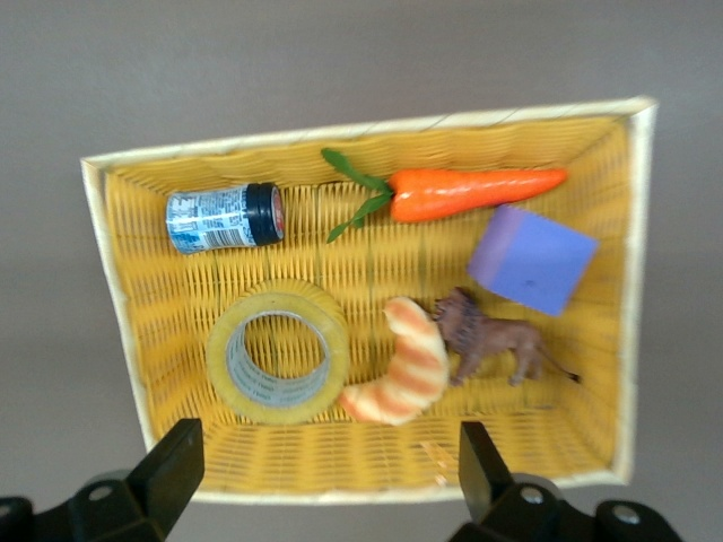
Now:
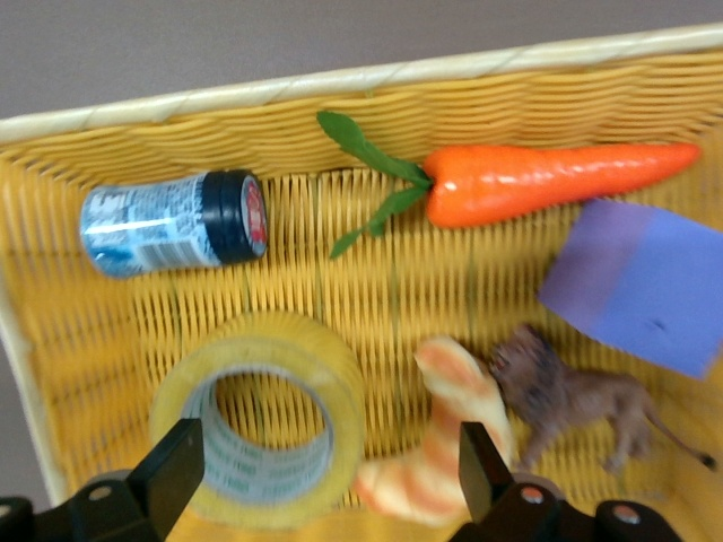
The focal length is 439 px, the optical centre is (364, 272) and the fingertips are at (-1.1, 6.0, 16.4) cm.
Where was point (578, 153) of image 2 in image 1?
[487, 175]
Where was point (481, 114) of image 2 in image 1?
[424, 151]
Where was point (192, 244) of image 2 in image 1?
[239, 231]
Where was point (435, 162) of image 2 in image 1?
[395, 179]
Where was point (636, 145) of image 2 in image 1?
[526, 170]
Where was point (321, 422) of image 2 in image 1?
[318, 358]
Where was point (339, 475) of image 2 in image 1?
[332, 385]
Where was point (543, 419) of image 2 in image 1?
[468, 350]
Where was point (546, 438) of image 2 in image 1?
[470, 363]
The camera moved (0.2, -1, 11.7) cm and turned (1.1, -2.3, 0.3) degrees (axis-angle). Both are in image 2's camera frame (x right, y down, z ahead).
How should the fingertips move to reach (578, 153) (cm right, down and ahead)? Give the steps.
Same point in image 1: (487, 175)
Lens distortion: small
With the camera's turn undone = (487, 175) rotated by (-1.1, 2.3, -0.3) degrees = (505, 182)
Parallax in x = 505 - 578 = -73 px
Pixels from centre = 505 - 364 = 141 px
Depth = (focal length × move right - pixels from centre × move ahead) / parallax = (439 × 0.2 - 141 × 11.7) / (-73) = (87.8 - 1649.7) / (-73) = -1561.9 / (-73) = 21.4 cm
Right of the camera ≈ 10.6 cm
Down from the camera ≈ -5.9 cm
From the fingertips = (right, down, depth) - fingertips = (10.6, -5.9, 21.4) - (-1.1, 6.0, 16.4) = (11.7, -11.9, 5.0) cm
Is that point where the fingertips would close? no
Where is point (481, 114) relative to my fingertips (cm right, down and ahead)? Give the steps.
Same point in image 1: (424, 151)
Lens distortion: small
With the camera's turn undone = (424, 151) rotated by (-1.1, 2.3, -0.3) degrees = (441, 159)
Parallax in y = 159 - 114 = 45 px
Pixels from centre = 159 - 272 = -113 px
Depth = (focal length × move down - pixels from centre × move ahead) / parallax = (439 × (-1) - (-113) × 11.7) / 45 = (-439 - (-1322.1)) / 45 = 883.1 / 45 = 19.6 cm
Right of the camera = (x - centre x) × depth / focal length = (481 - 364) × 19.6 / 439 = 5.2 cm
Down from the camera = (y - centre y) × depth / focal length = (114 - 272) × 19.6 / 439 = -7.1 cm
From the fingertips = (right, down, depth) - fingertips = (5.2, -7.1, 19.6) - (-1.1, 6.0, 16.4) = (6.3, -13.1, 3.2) cm
Is that point where the fingertips would close? no
